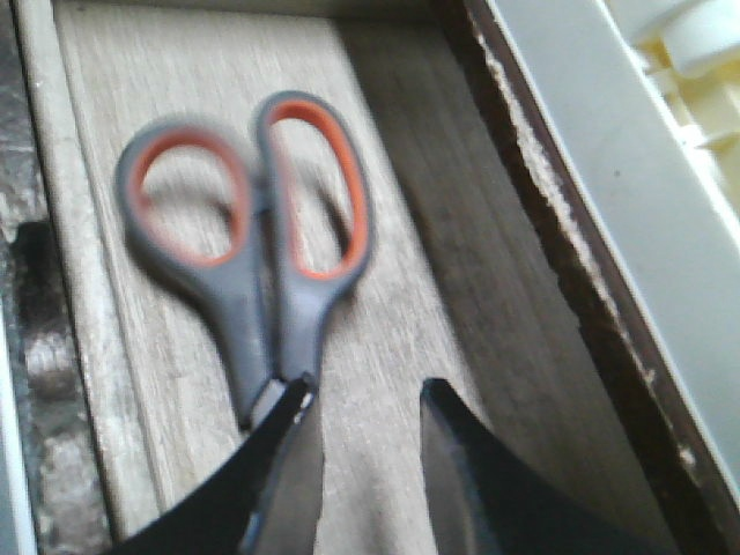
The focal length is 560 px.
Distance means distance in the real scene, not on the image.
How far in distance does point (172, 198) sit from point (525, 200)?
0.118 metres

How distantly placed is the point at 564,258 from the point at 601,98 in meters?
0.041

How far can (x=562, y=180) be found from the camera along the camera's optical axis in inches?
5.92

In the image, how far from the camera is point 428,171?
24.8 centimetres

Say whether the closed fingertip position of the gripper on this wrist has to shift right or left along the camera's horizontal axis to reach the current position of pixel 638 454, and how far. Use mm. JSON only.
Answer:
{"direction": "right", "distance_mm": 62}

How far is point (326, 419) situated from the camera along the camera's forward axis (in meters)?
0.181

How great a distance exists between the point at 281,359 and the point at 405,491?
2.31 inches

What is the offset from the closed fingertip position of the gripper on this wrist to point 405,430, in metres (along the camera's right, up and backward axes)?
(0.010, -0.024, -0.073)

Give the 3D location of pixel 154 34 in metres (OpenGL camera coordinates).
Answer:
(-0.085, 0.089, -0.221)

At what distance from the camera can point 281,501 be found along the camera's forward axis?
3.00 inches

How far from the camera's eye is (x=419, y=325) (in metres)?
0.211

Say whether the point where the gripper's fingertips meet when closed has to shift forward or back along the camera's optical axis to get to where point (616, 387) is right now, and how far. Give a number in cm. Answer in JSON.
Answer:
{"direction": "forward", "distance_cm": 2.1}

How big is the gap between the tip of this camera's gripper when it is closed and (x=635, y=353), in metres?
0.064

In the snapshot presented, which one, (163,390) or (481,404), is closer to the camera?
(163,390)

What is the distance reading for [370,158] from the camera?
238mm

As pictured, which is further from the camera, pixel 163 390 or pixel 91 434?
pixel 163 390

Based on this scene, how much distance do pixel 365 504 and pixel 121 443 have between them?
82mm

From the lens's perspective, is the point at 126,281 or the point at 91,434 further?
the point at 126,281

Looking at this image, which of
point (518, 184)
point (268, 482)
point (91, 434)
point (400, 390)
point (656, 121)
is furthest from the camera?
point (400, 390)

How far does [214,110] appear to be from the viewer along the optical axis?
8.53 inches

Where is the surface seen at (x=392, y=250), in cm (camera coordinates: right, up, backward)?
(0.7, 0.6, -22.2)

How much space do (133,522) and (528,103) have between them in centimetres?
13.9

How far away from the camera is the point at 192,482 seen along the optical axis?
0.159 metres

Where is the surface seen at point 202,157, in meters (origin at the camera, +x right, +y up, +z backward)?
(-0.063, 0.039, -0.207)

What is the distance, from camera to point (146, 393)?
0.164 m

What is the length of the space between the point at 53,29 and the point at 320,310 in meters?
0.109

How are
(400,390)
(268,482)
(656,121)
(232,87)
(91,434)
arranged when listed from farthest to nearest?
(232,87) > (400,390) > (656,121) > (91,434) > (268,482)
